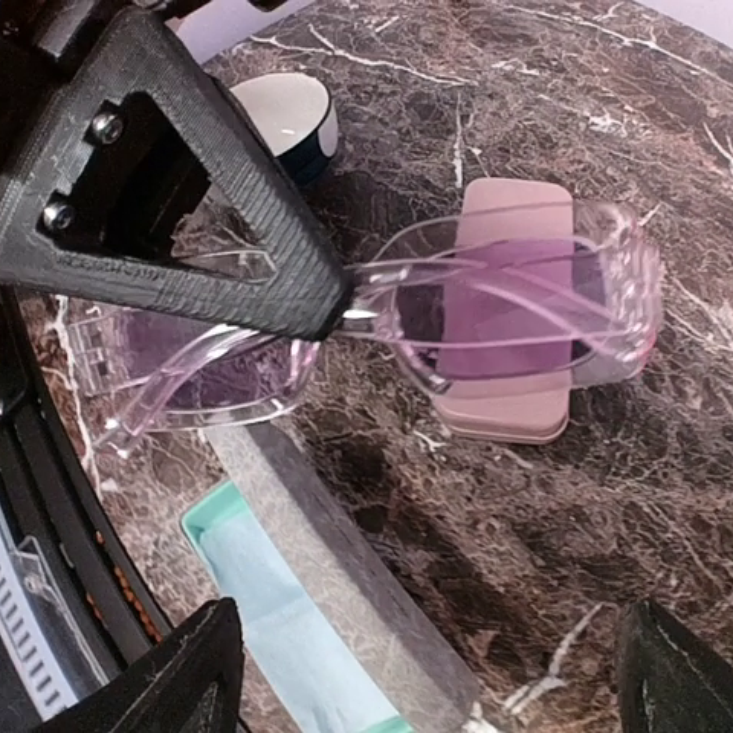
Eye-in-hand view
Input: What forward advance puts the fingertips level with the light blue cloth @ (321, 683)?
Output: about 2.7 inches
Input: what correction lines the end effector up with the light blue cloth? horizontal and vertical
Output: left 2.0 inches, then down 5.7 inches
